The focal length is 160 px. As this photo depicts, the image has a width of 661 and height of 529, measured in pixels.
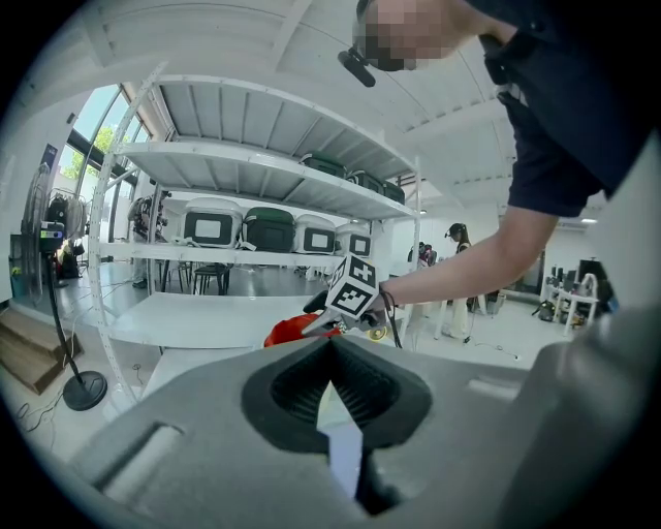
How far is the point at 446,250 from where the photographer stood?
13.008ft

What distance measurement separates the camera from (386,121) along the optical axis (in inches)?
63.64

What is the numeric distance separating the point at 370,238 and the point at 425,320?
91.13 inches

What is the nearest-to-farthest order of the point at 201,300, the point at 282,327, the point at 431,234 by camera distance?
the point at 282,327, the point at 201,300, the point at 431,234

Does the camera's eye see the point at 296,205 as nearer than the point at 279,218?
No

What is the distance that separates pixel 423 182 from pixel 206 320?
4875 mm

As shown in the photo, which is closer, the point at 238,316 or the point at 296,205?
the point at 238,316

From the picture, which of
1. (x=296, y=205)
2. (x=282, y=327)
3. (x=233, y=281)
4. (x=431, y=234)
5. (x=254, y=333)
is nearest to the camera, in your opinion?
(x=282, y=327)

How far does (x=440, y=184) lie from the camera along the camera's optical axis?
262.3 cm

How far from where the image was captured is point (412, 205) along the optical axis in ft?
13.27

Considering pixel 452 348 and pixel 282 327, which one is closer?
pixel 282 327

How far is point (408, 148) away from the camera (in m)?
1.94

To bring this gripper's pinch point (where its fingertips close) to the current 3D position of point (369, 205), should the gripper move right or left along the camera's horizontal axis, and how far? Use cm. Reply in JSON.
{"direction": "right", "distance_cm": 28.8}

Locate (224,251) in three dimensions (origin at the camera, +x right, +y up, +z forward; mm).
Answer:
(-404, 32, 544)

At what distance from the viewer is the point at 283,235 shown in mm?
850

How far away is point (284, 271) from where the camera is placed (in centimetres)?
470.0

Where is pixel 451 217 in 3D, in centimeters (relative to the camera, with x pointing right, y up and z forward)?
(364.5, 124.9, 383.1)

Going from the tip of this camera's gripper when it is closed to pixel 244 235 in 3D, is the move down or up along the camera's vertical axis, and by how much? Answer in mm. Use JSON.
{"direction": "up", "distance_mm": 180}

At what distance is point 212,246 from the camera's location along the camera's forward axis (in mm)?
639

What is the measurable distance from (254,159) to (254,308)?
0.86 metres

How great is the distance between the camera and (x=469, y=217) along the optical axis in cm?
345.4

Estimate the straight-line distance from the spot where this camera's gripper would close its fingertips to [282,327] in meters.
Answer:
0.33

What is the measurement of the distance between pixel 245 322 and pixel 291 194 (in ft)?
2.77

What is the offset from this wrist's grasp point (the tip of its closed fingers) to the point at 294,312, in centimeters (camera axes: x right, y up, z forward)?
(-22.7, -29.3, 87.2)

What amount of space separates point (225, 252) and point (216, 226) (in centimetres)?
20.5

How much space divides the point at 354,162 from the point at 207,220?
1.20 m

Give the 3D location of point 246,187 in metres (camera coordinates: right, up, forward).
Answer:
(-0.558, 0.493, 0.940)
